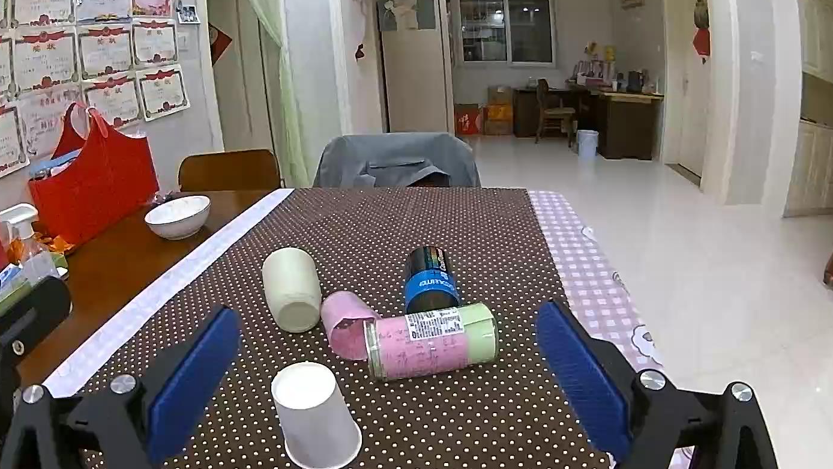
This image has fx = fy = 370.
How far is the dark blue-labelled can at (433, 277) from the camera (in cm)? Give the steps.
Real span ≈ 5.7 cm
Edge pixels: (406, 281), (452, 275)
Apparent span = √((452 - 406)² + (281 - 275)²) = 46 px
Depth = focal length · real span / apparent span = 370 · 5.7 / 46 = 45.8 cm
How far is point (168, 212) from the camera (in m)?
0.804
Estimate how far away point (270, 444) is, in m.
0.286
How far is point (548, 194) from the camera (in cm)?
82.6
